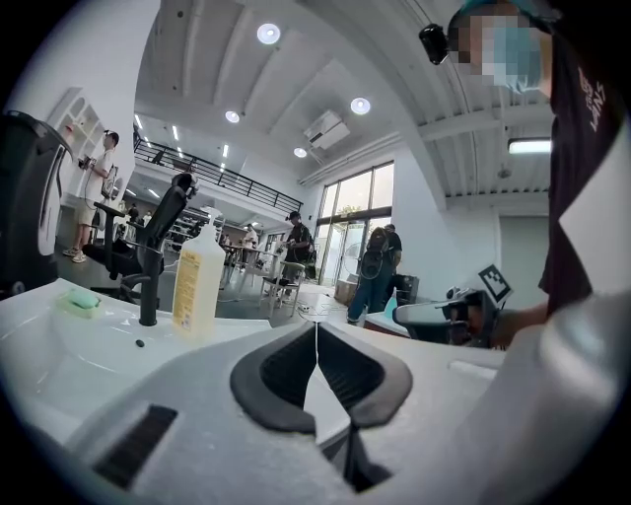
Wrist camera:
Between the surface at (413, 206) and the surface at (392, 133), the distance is 2.39 m.
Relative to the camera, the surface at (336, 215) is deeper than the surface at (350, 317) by 3.54 m.
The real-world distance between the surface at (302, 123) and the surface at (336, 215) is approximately 3.78 m.
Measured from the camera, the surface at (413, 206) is 3.21 m away.
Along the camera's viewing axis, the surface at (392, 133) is 3.46 m out.
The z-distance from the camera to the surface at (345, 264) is 4.95 m.
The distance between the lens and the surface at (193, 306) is 0.25 m.
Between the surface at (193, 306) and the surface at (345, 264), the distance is 4.88 m.
